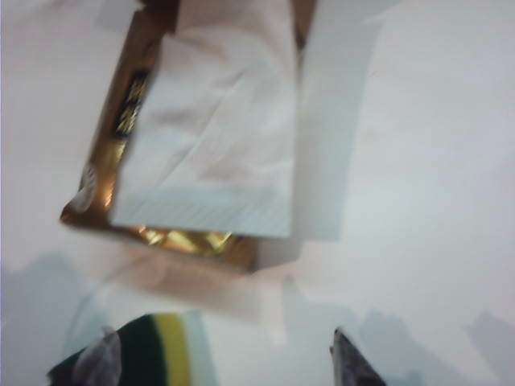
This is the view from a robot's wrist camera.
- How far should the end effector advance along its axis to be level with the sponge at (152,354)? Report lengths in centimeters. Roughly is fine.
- 5 cm.
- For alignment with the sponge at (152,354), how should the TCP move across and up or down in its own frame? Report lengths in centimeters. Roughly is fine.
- 5 cm to the left and 8 cm down.
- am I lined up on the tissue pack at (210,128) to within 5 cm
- Yes.
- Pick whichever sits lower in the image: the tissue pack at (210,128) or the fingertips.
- The fingertips.
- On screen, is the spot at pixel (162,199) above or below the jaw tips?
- Above.
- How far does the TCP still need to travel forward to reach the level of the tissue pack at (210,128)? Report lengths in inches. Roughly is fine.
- 4 in.
